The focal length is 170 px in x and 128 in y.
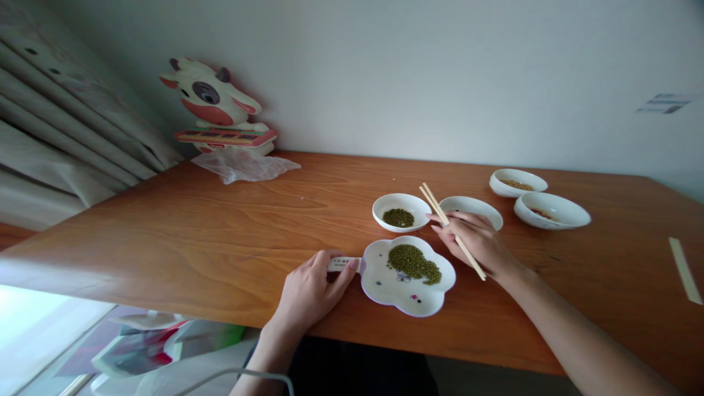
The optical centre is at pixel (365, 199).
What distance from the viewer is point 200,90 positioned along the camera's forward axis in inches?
16.70

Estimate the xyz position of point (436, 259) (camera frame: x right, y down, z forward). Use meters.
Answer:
(0.120, 0.134, 0.287)

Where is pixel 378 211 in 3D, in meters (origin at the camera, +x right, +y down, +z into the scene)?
(0.029, 0.035, 0.367)

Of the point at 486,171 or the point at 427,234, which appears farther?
the point at 486,171

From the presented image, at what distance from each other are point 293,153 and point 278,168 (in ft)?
0.503

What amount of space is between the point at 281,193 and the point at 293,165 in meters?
0.133

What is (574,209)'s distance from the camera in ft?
1.178

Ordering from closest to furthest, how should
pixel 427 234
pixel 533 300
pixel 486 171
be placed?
pixel 533 300 → pixel 427 234 → pixel 486 171

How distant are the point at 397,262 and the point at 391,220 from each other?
0.114m

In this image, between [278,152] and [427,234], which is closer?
[427,234]

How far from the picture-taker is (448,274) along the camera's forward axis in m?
0.270

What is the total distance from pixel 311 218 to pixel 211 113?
0.499 m

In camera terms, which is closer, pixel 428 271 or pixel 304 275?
pixel 304 275

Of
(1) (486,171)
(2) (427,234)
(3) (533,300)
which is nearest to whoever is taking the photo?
(3) (533,300)

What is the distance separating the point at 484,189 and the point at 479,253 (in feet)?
1.053

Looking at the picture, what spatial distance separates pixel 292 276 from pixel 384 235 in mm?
189

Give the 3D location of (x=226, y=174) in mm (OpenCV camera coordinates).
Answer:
(-347, -81, 425)

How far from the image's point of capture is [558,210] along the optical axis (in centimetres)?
38.0

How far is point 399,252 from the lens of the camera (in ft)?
1.044

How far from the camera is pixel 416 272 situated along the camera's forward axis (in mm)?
290

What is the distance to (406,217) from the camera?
1.251 ft

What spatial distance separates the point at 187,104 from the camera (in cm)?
46.8

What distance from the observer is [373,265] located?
29.8 cm
